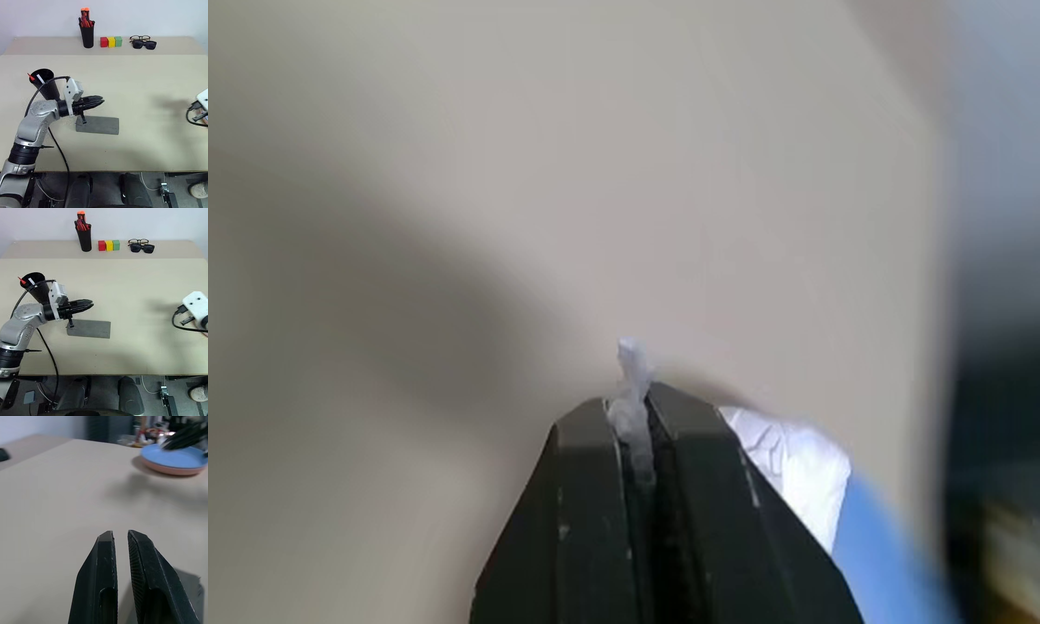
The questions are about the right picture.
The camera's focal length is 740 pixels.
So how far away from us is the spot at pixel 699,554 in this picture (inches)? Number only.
2.5
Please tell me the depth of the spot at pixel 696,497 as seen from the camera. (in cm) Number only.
6.9
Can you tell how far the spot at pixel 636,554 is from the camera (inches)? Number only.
2.6
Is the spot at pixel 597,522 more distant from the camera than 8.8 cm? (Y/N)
N
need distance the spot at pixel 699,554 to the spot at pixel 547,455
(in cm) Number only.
2.1
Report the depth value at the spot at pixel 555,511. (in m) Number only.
0.068
